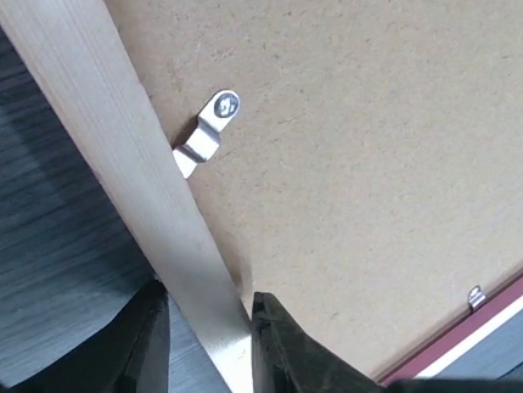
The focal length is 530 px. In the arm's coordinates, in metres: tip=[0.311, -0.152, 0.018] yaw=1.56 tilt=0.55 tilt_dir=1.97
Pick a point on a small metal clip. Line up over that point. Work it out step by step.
Small metal clip: pixel (198, 147)
Going straight down, the gripper lands at: (211, 298)
Offset right in the picture ≈ -0.001 m
Offset up in the picture ≈ 0.047 m
Picture right, in the arm's axes = (cos(yaw), sin(yaw)) = (cos(1.56), sin(1.56)) = (0.011, 1.000)
Picture up, in the arm's axes = (-sin(yaw), cos(yaw)) = (-1.000, 0.011)
Move = offset right × picture right + offset up × picture up = -0.001 × (0.011, 1.000) + 0.047 × (-1.000, 0.011) = (-0.047, 0.000) m
New position = tip + move = (0.311, -0.152) + (-0.047, 0.000) = (0.264, -0.152) m
Length of the move = √((-0.047)² + 0.000²) = 0.047 m
Lined up already (within 0.02 m)? 0.047 ≥ 0.02, so no
